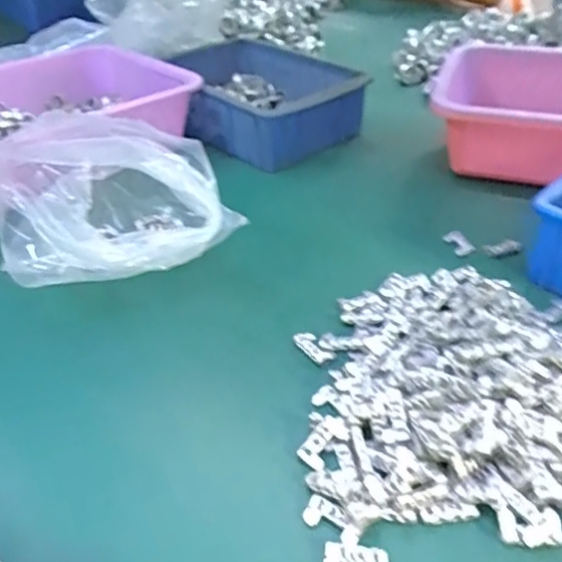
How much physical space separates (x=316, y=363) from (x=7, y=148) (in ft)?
0.986

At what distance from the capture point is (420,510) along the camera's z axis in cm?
30.2

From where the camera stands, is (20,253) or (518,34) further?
(518,34)

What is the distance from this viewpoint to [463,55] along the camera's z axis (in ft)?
2.205

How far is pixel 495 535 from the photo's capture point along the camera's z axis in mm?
295

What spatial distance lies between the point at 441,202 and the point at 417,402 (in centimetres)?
33.6

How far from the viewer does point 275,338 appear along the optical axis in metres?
0.418

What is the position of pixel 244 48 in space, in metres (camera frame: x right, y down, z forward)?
(-0.049, -0.316, 0.777)

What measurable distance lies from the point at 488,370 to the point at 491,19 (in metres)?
0.826

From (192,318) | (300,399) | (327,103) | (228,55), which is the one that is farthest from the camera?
(228,55)

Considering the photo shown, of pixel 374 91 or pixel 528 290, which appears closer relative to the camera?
pixel 528 290

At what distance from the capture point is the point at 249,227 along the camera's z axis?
54.0 cm

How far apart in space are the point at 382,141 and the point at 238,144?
186 millimetres

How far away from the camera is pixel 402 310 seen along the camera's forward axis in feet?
1.401

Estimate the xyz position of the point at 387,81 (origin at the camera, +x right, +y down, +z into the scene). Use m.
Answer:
(0.157, -0.295, 0.844)

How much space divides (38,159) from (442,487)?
1.260ft

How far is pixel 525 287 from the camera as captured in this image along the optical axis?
0.459 metres

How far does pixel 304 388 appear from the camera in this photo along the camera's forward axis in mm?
379

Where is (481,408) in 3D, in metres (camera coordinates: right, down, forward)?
(0.112, 0.071, 0.319)

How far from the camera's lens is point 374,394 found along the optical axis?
1.146 feet

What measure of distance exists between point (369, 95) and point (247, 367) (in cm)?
54.5

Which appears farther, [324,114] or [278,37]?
[278,37]

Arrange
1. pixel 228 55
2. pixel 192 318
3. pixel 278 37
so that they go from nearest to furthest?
pixel 192 318 < pixel 228 55 < pixel 278 37
